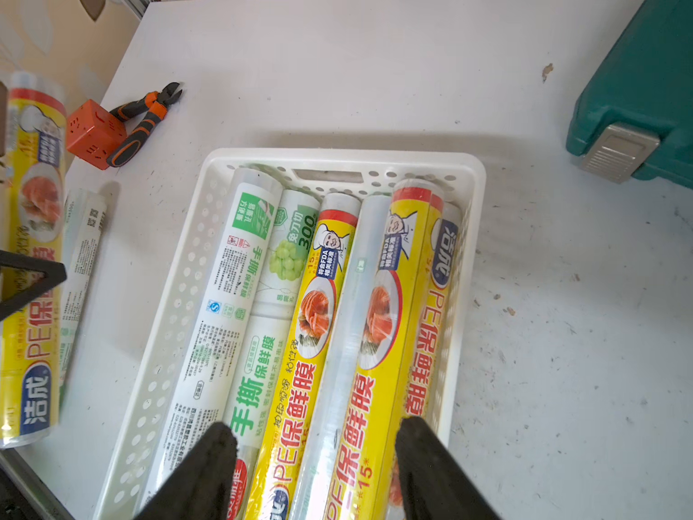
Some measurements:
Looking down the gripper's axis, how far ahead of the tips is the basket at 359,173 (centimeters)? 21
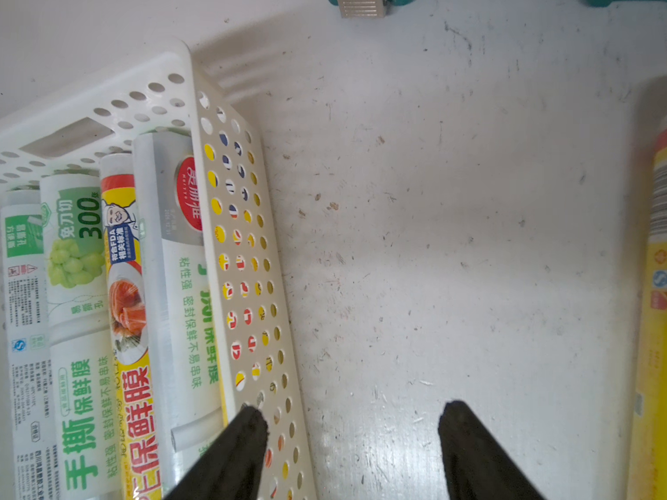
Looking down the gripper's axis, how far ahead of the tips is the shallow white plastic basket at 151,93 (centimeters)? 14
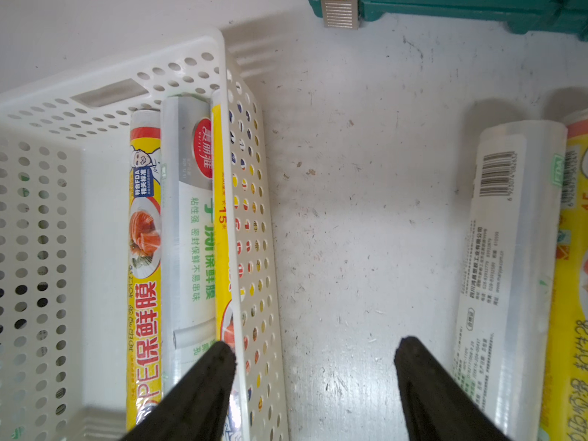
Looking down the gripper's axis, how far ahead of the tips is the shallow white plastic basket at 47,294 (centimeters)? 13
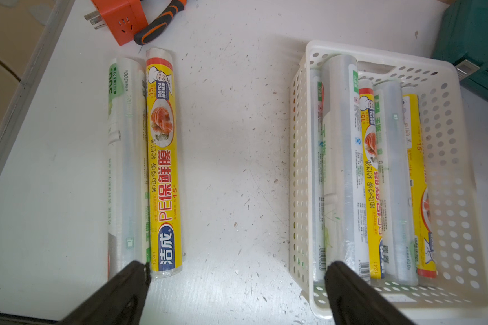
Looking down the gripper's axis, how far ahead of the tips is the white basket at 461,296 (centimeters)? 9
